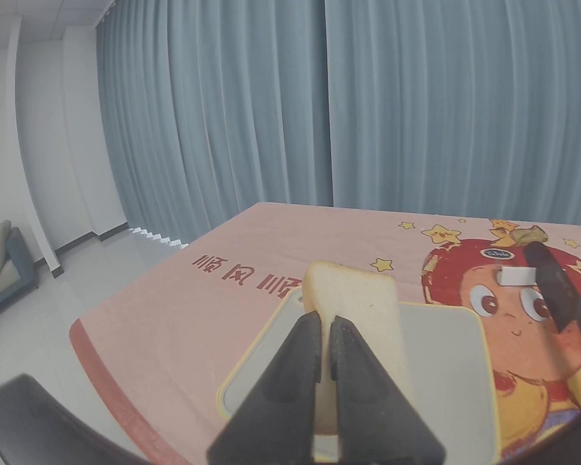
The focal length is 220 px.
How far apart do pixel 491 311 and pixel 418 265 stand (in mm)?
136

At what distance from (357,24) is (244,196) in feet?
3.85

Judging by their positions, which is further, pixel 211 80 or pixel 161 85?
pixel 161 85

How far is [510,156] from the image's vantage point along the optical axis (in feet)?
1.94

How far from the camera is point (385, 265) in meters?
0.34

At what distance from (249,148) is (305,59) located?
62.0cm

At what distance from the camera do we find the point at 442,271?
291 millimetres

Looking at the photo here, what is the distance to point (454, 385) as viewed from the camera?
0.15m

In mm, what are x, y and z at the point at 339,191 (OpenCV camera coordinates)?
(238, -198, 1040)

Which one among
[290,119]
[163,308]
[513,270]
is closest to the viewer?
[513,270]

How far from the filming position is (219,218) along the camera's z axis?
1.67 m

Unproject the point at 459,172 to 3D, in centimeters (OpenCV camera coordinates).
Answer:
(72.4, -24.8, 74.4)

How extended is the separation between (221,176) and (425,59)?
136.8 cm

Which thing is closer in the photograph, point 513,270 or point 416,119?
point 513,270

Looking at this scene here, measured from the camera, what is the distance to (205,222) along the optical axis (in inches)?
70.19

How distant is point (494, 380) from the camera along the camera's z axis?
13.5cm

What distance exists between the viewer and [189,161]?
156.8 centimetres

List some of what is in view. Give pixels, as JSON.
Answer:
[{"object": "bread", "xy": [361, 304]}]
